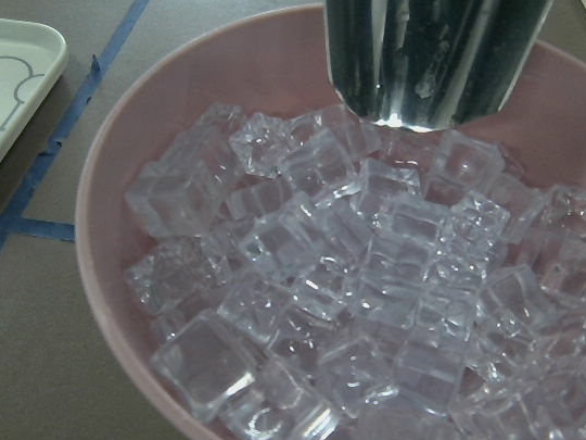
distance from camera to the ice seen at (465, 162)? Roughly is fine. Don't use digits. nine inches
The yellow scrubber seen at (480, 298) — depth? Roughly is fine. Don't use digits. no yellow scrubber in view
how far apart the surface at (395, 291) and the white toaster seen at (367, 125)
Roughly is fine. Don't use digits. not in frame
